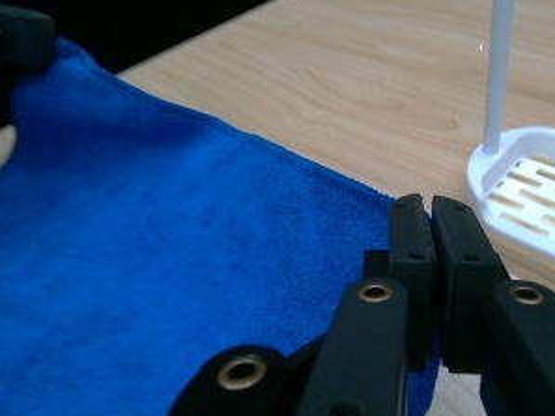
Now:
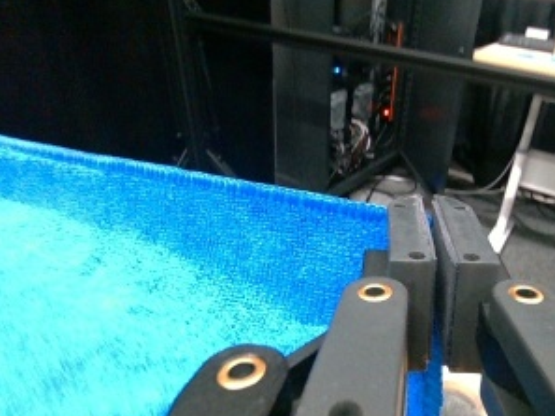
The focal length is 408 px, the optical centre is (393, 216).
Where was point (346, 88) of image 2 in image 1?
out of view
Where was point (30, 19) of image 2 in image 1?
out of view
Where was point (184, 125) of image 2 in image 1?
out of view
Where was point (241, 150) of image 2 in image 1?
out of view
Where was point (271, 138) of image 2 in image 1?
out of view
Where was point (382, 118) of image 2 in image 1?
out of view
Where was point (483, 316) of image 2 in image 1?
on the gripper
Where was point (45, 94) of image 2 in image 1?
out of view
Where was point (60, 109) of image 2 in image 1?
out of view
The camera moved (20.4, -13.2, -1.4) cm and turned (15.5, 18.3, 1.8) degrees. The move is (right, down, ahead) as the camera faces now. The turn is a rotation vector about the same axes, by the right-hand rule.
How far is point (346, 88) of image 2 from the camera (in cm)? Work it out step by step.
In image 1: out of view, so can't triangulate
Estimated depth: about 169.8 cm
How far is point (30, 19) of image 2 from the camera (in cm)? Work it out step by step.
In image 1: out of view, so can't triangulate
Estimated depth: about 97.5 cm
